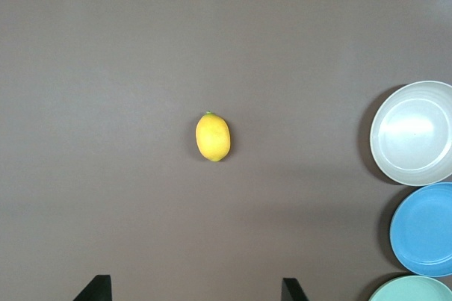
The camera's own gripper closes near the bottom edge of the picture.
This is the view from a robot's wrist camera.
Question: How much more must the gripper move forward for its fingers to be level with the lemon?
A) 17 cm
B) 36 cm
Answer: B

Question: What's the left-right and up-down distance between where the gripper is pointing and the lemon?
A) right 1 cm and up 11 cm
B) right 1 cm and down 11 cm
Answer: A

